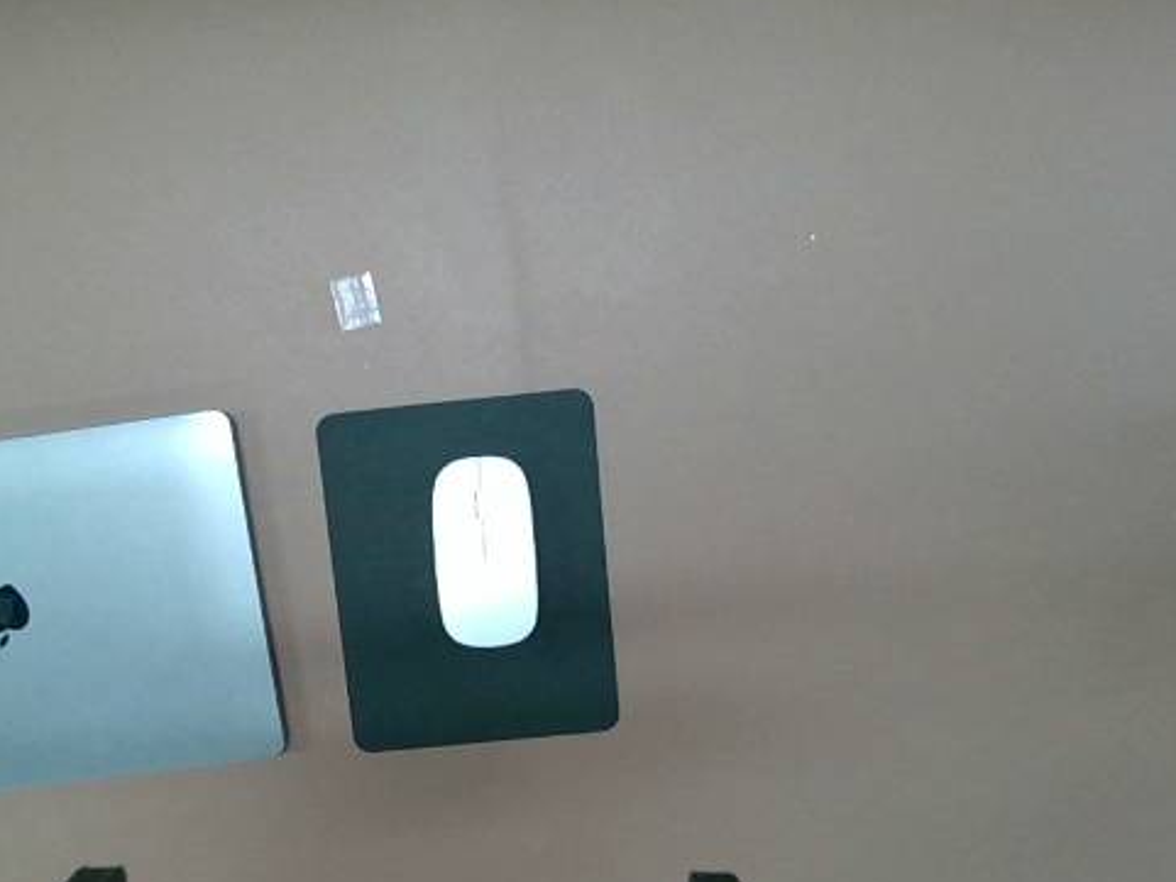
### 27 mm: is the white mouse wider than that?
yes

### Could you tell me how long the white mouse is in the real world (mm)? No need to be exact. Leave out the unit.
113

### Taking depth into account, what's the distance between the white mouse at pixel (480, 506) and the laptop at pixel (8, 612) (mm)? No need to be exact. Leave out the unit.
292

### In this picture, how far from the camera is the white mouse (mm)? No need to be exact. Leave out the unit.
562

